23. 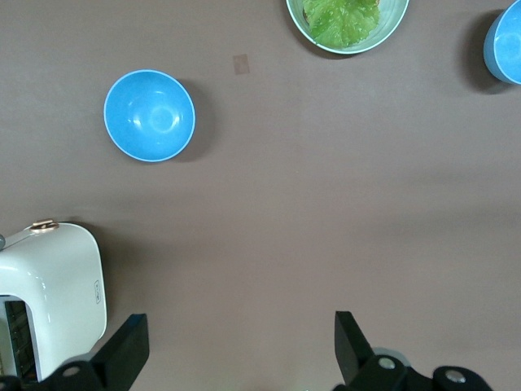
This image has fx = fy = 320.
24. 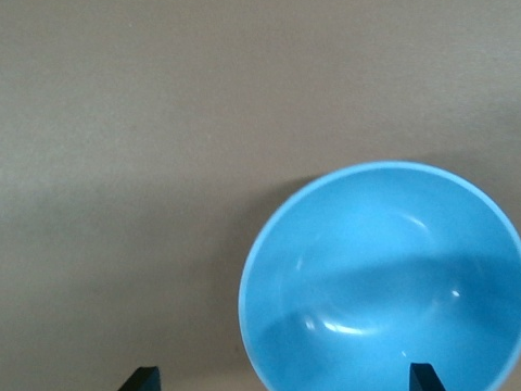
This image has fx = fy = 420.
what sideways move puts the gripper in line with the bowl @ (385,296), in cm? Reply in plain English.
Maybe 5.0 cm to the right.
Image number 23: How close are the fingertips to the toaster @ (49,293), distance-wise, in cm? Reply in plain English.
38.1 cm.
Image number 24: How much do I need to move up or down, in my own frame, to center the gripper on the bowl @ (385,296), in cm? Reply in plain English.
Nudge it 1.0 cm up.
